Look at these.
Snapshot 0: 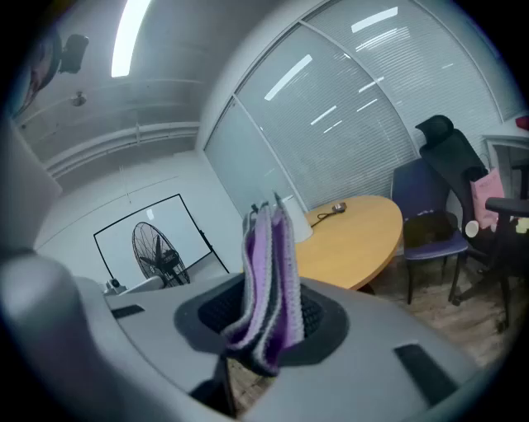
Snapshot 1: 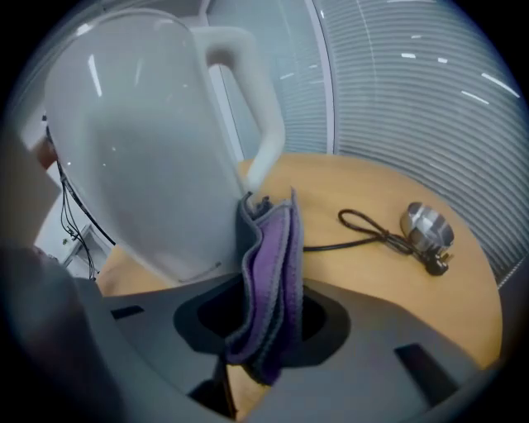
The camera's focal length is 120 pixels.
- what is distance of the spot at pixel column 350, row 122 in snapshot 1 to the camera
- 359 mm
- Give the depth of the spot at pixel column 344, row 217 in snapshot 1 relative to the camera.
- 190 mm
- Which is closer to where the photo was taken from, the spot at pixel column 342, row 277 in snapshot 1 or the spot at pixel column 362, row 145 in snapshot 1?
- the spot at pixel column 342, row 277 in snapshot 1
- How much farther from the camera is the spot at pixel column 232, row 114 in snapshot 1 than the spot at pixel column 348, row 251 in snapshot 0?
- 675 mm
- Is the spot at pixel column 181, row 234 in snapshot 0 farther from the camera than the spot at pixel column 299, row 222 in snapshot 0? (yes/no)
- yes
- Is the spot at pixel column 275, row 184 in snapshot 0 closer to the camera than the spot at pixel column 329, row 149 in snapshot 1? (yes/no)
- no
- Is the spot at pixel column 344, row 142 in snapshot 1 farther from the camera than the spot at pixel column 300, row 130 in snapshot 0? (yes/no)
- no
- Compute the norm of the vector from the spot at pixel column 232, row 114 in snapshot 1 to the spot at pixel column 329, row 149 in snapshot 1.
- 1116 mm
